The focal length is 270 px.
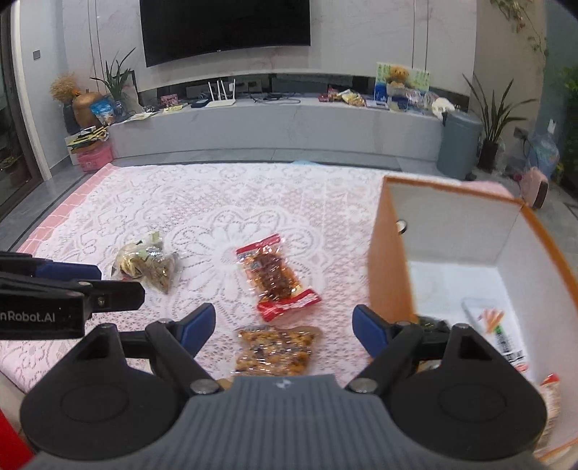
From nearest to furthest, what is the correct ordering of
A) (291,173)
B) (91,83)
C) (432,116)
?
(291,173)
(432,116)
(91,83)

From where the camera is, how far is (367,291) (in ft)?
0.999

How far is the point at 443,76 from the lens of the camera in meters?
1.373

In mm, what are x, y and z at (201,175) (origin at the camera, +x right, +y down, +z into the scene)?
(-182, -151, 559)

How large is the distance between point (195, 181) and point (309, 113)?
4.043 ft

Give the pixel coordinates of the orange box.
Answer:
(390, 275)

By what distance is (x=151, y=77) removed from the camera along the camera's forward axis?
64.56 inches

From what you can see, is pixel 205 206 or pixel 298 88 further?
pixel 298 88

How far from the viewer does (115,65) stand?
151.8 cm

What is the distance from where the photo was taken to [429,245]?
1.075 ft

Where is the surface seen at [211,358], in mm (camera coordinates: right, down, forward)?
(-74, 115, 251)

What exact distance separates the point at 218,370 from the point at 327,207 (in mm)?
303

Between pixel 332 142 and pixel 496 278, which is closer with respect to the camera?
pixel 496 278

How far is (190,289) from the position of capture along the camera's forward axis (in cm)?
32.1

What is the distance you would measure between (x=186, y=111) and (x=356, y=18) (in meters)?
1.292

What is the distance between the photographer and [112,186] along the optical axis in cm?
56.9

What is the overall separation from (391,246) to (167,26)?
2.058m

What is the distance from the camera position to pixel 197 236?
0.400 meters
